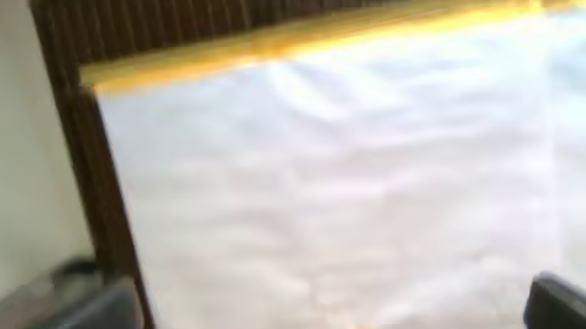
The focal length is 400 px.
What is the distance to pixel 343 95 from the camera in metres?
0.73

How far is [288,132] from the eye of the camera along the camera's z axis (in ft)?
2.52

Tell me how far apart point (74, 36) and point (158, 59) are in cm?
21.3

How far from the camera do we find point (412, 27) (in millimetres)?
672

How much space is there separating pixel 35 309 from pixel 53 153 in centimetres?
46.6

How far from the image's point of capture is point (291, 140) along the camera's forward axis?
770mm

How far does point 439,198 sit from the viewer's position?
73.5 centimetres

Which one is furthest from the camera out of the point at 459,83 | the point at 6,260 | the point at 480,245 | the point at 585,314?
the point at 6,260

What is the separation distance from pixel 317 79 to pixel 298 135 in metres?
0.11

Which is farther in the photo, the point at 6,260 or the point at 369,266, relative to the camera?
the point at 6,260

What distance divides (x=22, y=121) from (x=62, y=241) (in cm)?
42.0

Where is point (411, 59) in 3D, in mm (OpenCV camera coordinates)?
(208, -183, 685)

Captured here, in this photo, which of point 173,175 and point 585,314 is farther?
point 173,175

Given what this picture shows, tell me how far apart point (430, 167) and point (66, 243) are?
127.3cm

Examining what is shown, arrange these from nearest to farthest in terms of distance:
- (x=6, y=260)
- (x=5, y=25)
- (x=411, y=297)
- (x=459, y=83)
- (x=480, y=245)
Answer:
(x=459, y=83), (x=480, y=245), (x=411, y=297), (x=5, y=25), (x=6, y=260)

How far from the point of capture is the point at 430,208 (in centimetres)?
74.3

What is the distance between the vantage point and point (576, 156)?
26.15 inches

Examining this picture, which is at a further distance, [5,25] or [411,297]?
[5,25]

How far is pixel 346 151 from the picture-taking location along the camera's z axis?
0.75m

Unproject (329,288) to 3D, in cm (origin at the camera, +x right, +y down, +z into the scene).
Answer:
(7.7, 25.6, 83.0)

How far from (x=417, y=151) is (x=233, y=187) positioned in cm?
36.8

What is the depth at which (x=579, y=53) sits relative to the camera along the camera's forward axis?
0.62 meters

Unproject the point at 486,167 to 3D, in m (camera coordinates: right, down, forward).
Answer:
(0.352, 0.006, 0.703)
